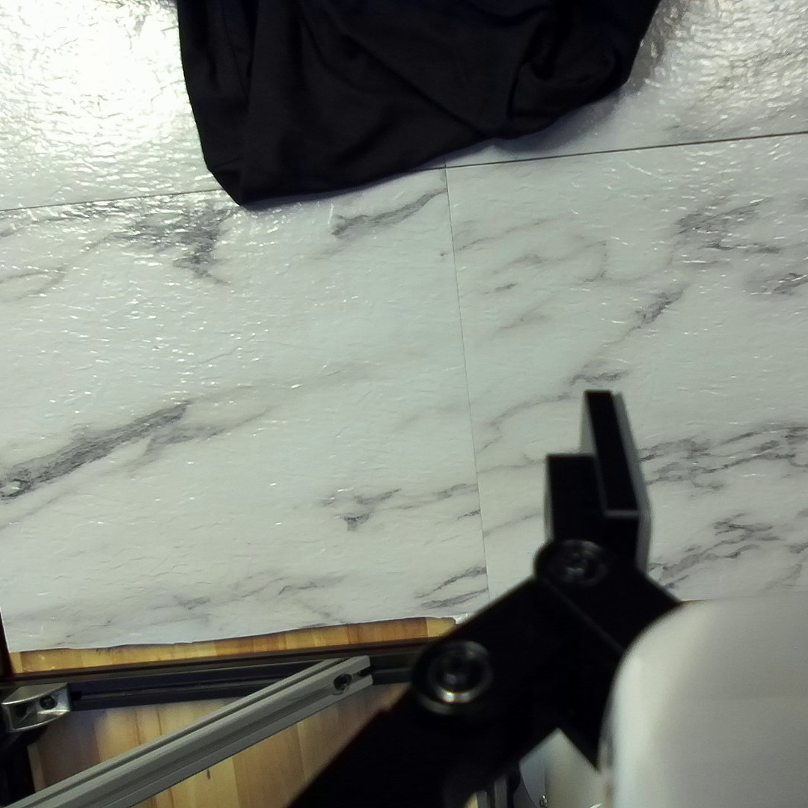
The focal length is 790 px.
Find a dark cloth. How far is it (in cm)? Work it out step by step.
Pixel: (344, 88)
Edge pixels: (191, 102), (588, 102)
Size in pixels = 588 − 191 = 397 px
Real size ≈ 22.3 cm
Depth = focal length × real size ÷ size in pixels = 790 × 22.3 ÷ 397 = 44.4 cm
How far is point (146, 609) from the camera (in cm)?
49.4
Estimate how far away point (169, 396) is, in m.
0.47
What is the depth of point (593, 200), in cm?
45.8
